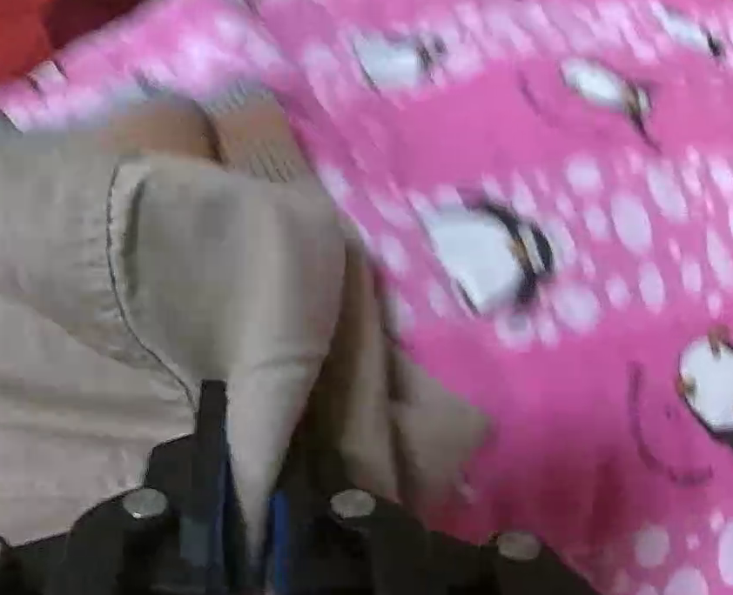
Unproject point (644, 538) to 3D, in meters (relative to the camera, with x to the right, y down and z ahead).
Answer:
(0.102, 0.083, 0.155)

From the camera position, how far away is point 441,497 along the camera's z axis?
0.502ft

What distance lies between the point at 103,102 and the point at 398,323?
0.824ft

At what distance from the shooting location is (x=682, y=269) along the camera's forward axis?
181 mm

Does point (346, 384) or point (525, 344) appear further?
point (525, 344)

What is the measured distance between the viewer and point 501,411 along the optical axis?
171mm

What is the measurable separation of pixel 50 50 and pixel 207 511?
76.7 cm

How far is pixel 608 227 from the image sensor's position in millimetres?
188

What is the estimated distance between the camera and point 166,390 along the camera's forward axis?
12.6cm

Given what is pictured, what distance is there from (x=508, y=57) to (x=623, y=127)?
0.07m

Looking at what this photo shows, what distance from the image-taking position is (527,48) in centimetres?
24.0

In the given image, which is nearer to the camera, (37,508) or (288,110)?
(37,508)

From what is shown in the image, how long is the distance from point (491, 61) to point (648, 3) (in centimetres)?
14.3

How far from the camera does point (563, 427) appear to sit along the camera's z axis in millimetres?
172

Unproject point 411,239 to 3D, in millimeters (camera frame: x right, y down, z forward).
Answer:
(15, -19, 180)

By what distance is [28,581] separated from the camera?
5.9 centimetres

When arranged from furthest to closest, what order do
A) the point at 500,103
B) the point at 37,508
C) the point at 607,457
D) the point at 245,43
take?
the point at 245,43 → the point at 500,103 → the point at 607,457 → the point at 37,508

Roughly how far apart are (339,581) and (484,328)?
0.414 feet

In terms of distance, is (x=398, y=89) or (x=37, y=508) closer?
(x=37, y=508)

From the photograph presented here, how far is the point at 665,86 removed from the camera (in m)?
0.22

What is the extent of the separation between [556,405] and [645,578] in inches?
2.87

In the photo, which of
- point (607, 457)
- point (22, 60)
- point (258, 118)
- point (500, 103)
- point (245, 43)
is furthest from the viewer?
point (22, 60)

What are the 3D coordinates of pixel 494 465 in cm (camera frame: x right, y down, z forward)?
(4.4, 5.4, 16.6)
